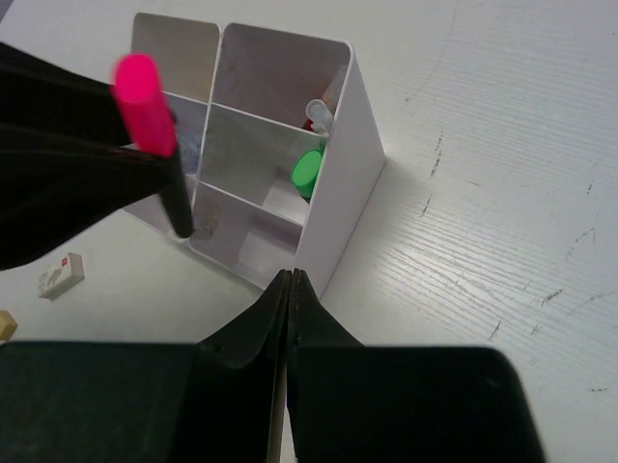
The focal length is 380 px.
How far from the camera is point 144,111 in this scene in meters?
0.13

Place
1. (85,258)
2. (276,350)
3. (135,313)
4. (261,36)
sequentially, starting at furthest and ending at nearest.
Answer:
(85,258) → (135,313) → (261,36) → (276,350)

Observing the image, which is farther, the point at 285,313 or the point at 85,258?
the point at 85,258

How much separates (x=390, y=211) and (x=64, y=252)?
1.272ft

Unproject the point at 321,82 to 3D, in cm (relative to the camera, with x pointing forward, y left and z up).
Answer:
(24.7, -0.8, 10.1)

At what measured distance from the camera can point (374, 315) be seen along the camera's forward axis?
29.4 centimetres

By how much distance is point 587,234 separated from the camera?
25.4 centimetres

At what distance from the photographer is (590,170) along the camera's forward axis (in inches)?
10.38

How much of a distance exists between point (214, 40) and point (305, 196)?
13.1cm

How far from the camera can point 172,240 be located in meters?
0.39

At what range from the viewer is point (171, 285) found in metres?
0.38

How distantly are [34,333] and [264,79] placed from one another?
15.56 inches

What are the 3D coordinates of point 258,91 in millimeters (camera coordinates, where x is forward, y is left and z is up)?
(284, 38, 110)

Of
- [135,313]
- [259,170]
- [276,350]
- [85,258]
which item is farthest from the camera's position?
[85,258]

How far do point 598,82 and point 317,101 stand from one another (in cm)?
22.9

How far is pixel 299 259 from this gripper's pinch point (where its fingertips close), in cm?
9.5

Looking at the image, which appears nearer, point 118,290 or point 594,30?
point 594,30

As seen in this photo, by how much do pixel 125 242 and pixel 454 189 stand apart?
34.1 cm

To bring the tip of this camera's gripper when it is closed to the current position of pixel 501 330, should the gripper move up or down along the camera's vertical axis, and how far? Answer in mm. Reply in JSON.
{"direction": "down", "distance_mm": 48}

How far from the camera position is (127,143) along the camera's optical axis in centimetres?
17.8

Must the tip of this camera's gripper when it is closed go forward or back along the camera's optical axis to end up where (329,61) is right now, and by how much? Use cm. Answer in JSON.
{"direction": "forward", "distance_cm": 7.3}

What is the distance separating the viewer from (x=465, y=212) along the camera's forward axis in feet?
0.94

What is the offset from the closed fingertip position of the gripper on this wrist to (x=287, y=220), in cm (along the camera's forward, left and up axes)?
(9.1, 0.8, 2.7)

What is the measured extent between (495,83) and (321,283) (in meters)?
0.21

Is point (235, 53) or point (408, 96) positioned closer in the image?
point (235, 53)

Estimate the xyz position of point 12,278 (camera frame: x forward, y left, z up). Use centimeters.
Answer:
(47.3, 37.6, -5.2)

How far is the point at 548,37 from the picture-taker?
0.30 meters
